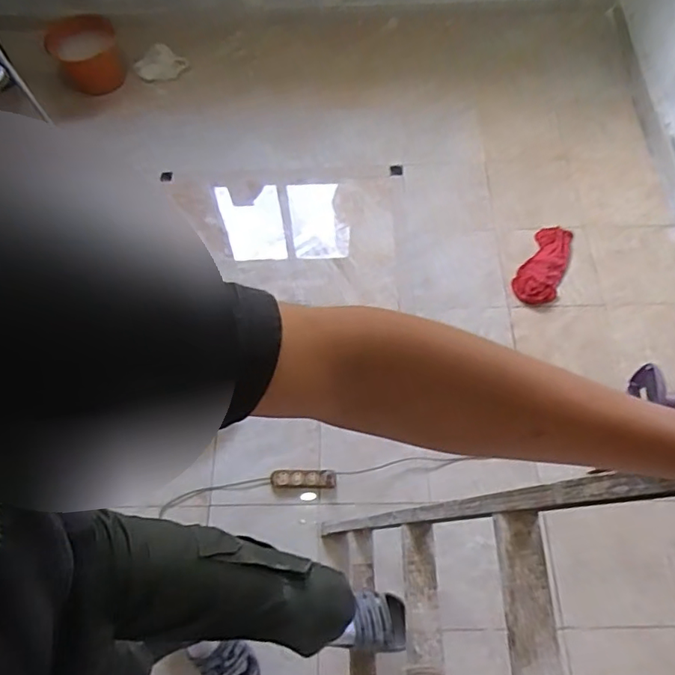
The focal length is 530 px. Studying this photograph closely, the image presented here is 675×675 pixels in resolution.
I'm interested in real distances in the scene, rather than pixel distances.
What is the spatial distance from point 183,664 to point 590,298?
146.1 cm

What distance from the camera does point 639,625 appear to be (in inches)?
49.13

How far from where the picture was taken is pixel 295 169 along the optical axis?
195.7 cm

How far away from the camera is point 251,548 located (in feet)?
2.22

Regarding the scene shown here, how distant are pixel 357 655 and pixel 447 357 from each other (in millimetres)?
1000

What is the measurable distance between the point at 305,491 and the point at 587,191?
50.68 inches

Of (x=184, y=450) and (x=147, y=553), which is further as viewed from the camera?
(x=147, y=553)

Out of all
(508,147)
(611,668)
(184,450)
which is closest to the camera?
(184,450)

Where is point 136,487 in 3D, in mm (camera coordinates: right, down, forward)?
(-109, 81, 289)

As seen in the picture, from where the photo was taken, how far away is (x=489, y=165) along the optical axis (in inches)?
69.75

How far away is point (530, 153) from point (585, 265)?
0.45 metres

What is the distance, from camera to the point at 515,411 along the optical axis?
11.71 inches

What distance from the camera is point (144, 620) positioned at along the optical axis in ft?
1.93

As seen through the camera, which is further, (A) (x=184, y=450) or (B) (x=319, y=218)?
(B) (x=319, y=218)

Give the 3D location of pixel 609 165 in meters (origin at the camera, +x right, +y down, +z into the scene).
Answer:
(0.894, -0.567, 1.752)

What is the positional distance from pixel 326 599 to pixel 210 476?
2.720ft

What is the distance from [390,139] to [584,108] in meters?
0.69

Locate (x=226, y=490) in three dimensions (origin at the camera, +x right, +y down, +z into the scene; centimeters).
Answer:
(-29.7, 40.9, 142.4)

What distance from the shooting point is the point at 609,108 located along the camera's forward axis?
1830 millimetres

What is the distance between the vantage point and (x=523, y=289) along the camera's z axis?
5.259ft

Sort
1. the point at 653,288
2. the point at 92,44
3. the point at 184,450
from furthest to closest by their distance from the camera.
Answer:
the point at 92,44 → the point at 653,288 → the point at 184,450

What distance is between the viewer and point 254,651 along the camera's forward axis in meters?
1.25

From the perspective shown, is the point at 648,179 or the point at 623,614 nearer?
the point at 623,614
